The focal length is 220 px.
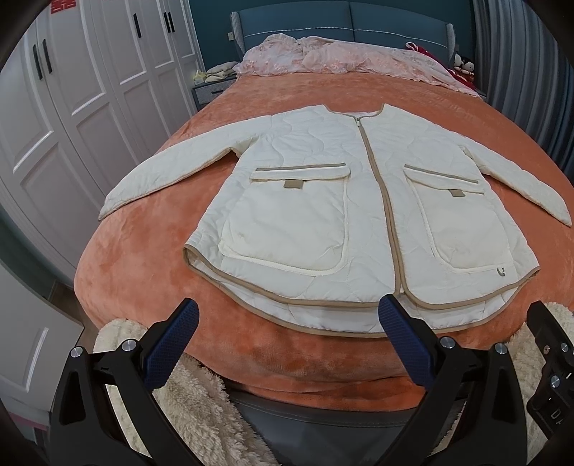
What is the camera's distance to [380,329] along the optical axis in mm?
200

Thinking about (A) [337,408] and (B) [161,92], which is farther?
(B) [161,92]

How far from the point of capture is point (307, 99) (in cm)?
70.8

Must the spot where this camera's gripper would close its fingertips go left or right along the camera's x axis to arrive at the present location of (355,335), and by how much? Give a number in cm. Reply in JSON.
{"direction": "right", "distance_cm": 6.9}

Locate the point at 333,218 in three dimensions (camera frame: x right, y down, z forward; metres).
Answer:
(0.058, -0.025, 0.282)

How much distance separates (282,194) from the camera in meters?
0.320

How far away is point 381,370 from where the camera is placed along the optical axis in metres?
0.193

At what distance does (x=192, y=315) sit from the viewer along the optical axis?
10.3cm

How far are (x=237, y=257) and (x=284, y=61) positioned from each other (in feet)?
4.761

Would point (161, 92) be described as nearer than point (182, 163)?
No

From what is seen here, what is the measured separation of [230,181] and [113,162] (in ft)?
3.620

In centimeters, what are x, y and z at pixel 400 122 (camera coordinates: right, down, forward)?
(29.4, -30.0, 47.4)

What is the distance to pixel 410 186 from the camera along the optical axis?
317 millimetres

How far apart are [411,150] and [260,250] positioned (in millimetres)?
371

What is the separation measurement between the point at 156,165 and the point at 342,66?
49.07 inches

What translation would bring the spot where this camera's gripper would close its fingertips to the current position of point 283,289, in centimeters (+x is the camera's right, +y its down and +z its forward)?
(-0.3, 1.8, 10.0)

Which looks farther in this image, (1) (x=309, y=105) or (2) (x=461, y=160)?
(1) (x=309, y=105)

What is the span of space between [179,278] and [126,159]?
1217 millimetres

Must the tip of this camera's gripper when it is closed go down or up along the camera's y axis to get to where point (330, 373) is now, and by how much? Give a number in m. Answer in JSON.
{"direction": "down", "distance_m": 0.105}

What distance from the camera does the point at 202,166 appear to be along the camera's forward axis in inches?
16.52

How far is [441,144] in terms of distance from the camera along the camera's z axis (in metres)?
0.392

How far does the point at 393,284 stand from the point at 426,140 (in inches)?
15.35

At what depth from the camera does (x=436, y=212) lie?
0.273 metres

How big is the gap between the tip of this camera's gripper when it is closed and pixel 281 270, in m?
0.112

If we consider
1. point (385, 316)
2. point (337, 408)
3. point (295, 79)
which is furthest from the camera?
point (295, 79)

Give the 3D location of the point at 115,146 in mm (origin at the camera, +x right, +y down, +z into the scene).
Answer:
(-976, -524, 927)

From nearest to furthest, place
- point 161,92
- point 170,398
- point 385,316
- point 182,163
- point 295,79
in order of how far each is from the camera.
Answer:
point 385,316 → point 170,398 → point 182,163 → point 295,79 → point 161,92
